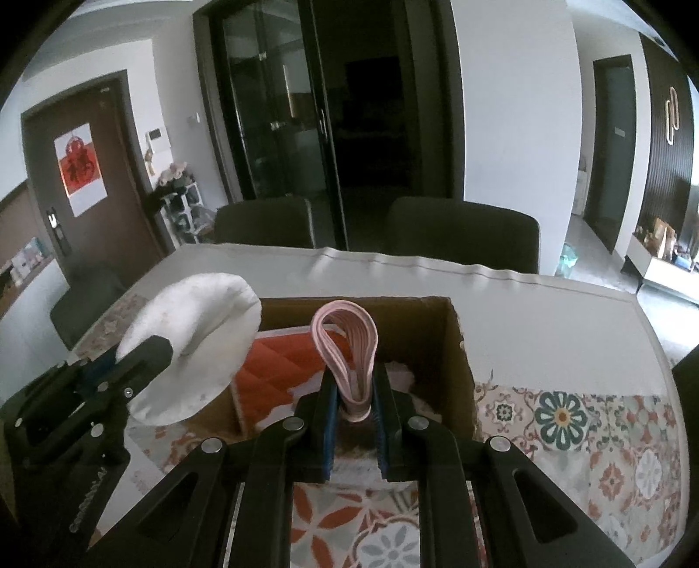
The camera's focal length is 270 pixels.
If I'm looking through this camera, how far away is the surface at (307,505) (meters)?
Roughly 0.233m from the viewpoint.
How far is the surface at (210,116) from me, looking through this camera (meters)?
That's 1.316m.
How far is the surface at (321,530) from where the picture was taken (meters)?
About 0.209m.
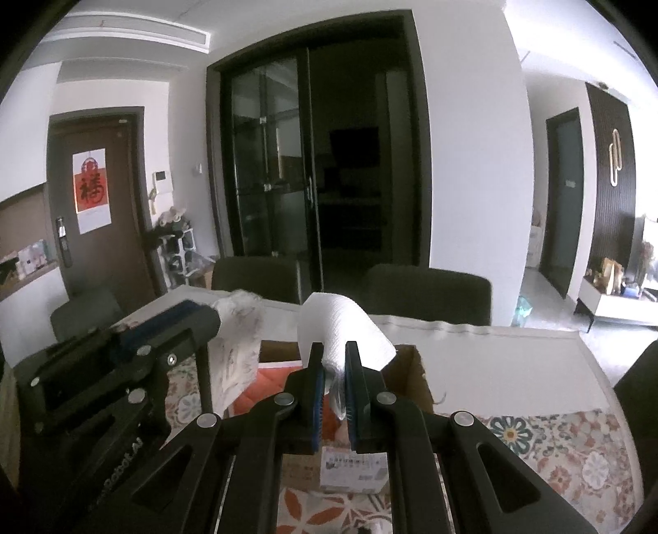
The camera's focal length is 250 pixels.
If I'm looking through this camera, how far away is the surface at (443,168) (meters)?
Roughly 1.147m from the viewpoint.
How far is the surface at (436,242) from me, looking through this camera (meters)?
That's 1.321m.
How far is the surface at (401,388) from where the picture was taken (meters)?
About 0.326m.
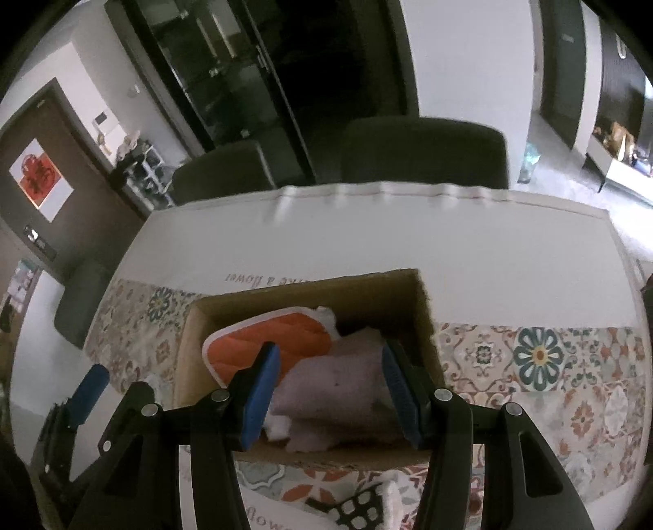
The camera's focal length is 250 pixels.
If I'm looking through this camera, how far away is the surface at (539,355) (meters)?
Roughly 0.245m from the viewpoint.
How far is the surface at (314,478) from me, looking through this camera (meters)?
That's 0.248m.
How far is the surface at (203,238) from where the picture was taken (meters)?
About 0.565m.
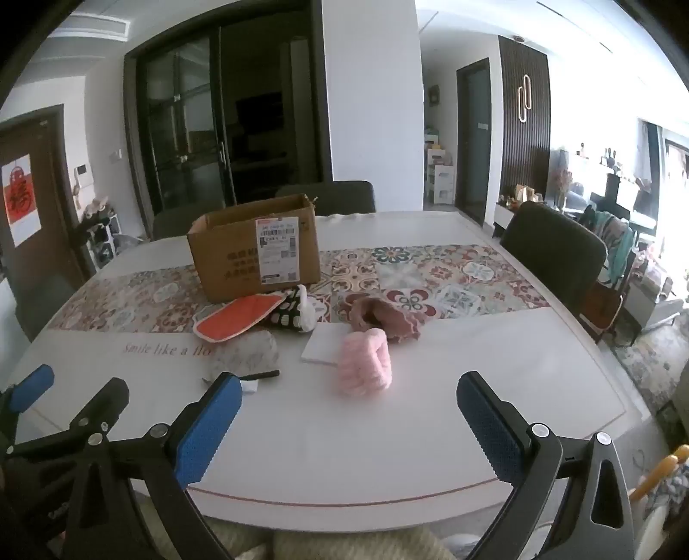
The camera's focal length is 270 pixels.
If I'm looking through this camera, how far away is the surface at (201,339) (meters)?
Roughly 0.401m from the viewpoint.
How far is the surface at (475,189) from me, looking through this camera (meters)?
That's 3.067m.
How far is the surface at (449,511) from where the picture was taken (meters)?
About 0.177m.
